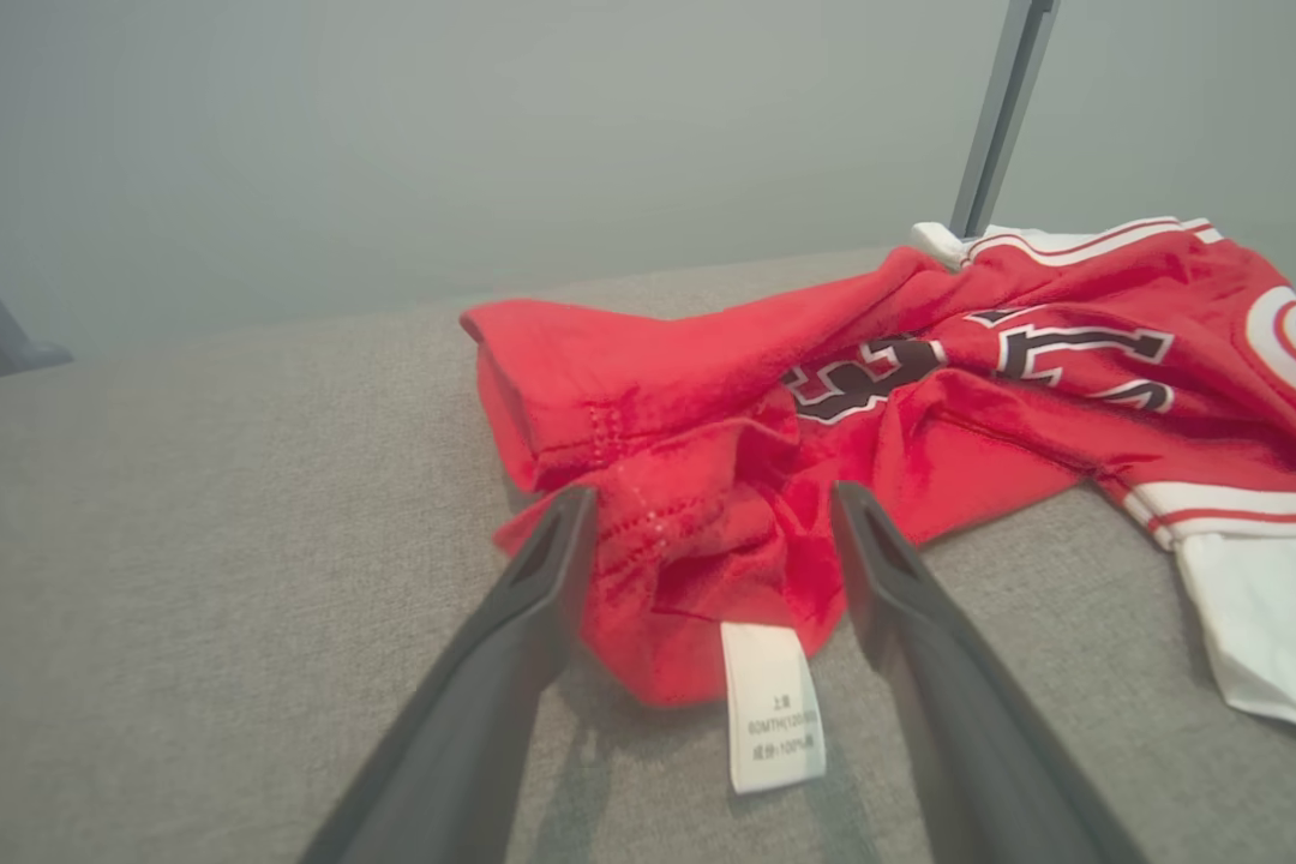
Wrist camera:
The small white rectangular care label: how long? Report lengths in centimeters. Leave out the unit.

3.1

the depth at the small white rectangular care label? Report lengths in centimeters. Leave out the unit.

12.2

